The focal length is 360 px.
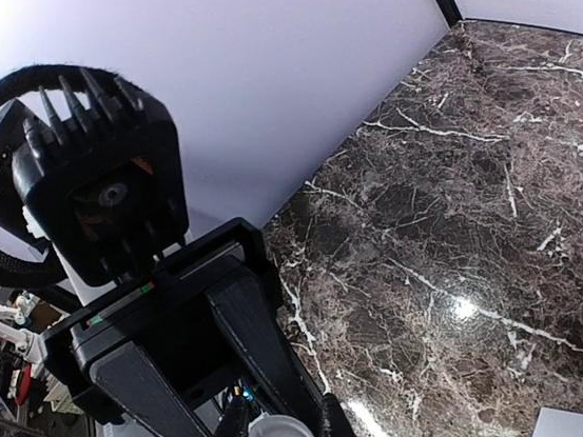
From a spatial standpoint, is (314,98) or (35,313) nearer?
(314,98)

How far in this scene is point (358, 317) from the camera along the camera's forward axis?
445 mm

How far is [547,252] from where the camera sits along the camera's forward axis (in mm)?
330

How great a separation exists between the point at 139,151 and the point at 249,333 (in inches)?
2.75

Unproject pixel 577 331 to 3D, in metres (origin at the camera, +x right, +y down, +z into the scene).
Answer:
(0.282, 0.109, 0.267)

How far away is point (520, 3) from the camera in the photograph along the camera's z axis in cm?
51.7

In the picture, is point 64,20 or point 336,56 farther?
point 336,56

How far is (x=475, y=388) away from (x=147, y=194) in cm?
36.1

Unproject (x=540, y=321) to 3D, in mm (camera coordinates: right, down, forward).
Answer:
(255, 104, 299)

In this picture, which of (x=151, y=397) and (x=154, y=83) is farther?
(x=154, y=83)

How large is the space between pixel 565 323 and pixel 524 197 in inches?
6.56

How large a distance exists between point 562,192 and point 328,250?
1.119 feet

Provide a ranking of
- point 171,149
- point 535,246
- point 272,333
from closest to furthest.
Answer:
point 171,149 → point 272,333 → point 535,246

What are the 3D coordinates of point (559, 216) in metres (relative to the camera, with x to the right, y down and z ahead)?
(0.310, -0.004, 0.340)

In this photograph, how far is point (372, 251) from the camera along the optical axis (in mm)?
490

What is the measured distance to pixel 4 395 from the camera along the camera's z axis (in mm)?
2282

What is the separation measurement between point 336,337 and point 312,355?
0.041m

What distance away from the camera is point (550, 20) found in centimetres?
48.6

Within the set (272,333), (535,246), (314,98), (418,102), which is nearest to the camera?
(272,333)

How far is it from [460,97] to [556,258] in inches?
12.98

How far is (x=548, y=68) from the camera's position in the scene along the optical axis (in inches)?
17.52

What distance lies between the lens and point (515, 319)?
0.319m

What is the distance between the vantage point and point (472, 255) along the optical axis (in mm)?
390
